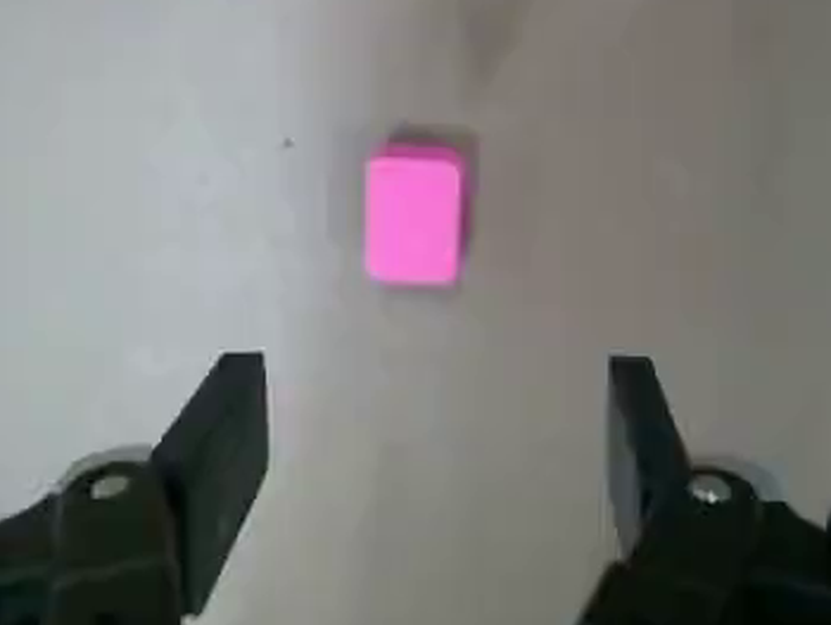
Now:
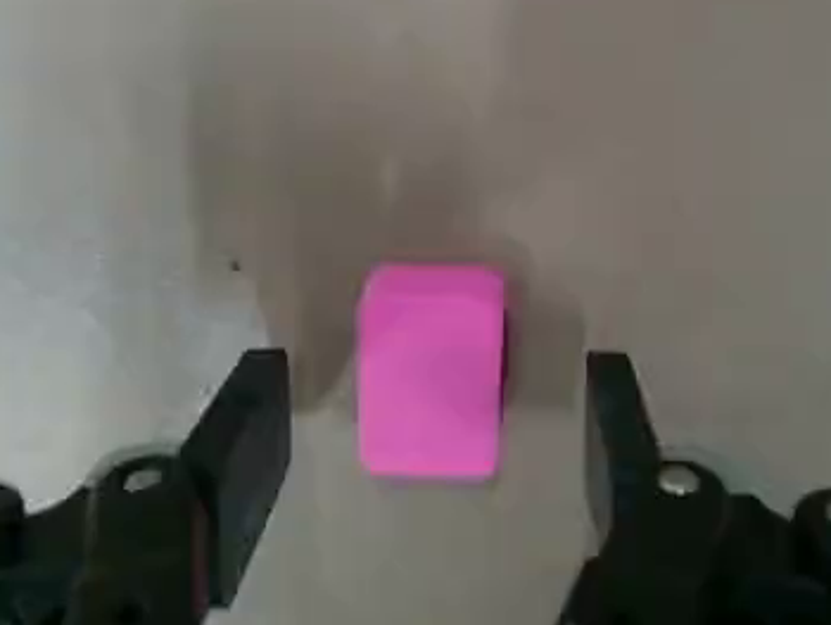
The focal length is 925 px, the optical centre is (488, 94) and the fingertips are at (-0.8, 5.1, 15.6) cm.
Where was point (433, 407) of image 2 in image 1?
[415, 236]
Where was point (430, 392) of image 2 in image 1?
[413, 221]
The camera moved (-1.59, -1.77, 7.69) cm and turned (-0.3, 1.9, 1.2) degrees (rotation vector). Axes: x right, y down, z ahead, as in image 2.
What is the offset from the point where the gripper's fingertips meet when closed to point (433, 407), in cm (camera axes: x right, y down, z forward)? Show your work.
Same point in image 1: (415, 236)
Lens distortion: small
With the camera's turn undone = (415, 236) rotated by (0.3, -1.9, -1.2) degrees = (387, 233)
Shift in y = 233 − 407 = -174 px
Pixels from centre = 233 − 94 = 139 px
Depth = (focal length × move down − pixels from centre × move ahead) / shift = (925 × (-1.77) − 139 × 7.69) / (-174) = (-1637.25 − 1068.91) / (-174) = -2706.16 / (-174) = 15.6 cm
Right of the camera = (x − centre x) × depth / focal length = (433 − 488) × 15.6 / 925 = -0.9 cm
Down from the camera = (y − centre y) × depth / focal length = (407 − 94) × 15.6 / 925 = 5.3 cm
Offset = (right, down, depth) − fingertips = (-0.9, 5.3, 15.6) − (-0.8, 5.1, 15.6) = (-0.1, 0.2, 0.0) cm
Would closing now pinch that exact spot? yes
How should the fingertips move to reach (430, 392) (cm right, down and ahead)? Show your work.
Same point in image 1: (413, 221)
Lens distortion: small
With the camera's turn undone = (413, 221) rotated by (0.3, -1.9, -1.2) degrees = (385, 218)
Shift in y = 218 − 392 = -174 px
Pixels from centre = 218 − 94 = 124 px
Depth = (focal length × move down − pixels from centre × move ahead) / shift = (925 × (-1.77) − 124 × 7.69) / (-174) = (-1637.25 − 953.56) / (-174) = -2590.81 / (-174) = 14.9 cm
Right of the camera = (x − centre x) × depth / focal length = (430 − 488) × 14.9 / 925 = -0.9 cm
Down from the camera = (y − centre y) × depth / focal length = (392 − 94) × 14.9 / 925 = 4.8 cm
Offset = (right, down, depth) − fingertips = (-0.9, 4.8, 14.9) − (-0.8, 5.1, 15.6) = (-0.1, -0.3, -0.7) cm
Would closing now pinch that exact spot? yes
